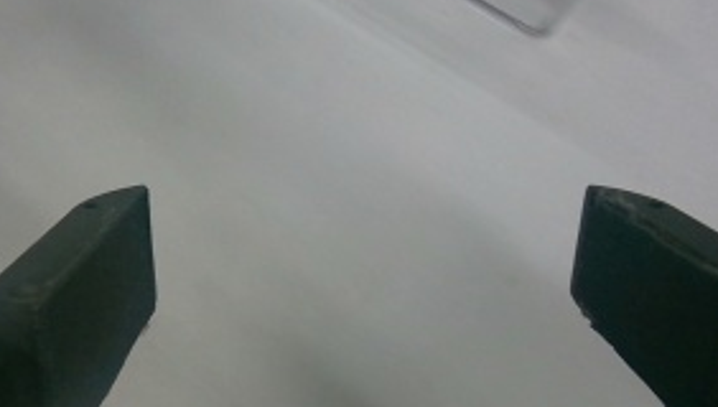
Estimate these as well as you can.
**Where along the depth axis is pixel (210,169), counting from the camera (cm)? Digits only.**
18

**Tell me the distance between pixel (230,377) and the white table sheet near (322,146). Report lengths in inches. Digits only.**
3

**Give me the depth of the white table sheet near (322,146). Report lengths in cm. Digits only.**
19

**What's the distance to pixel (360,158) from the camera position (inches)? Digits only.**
7

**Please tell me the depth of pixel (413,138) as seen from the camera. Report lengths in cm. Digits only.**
19

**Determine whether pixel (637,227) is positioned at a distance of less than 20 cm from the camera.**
Yes.

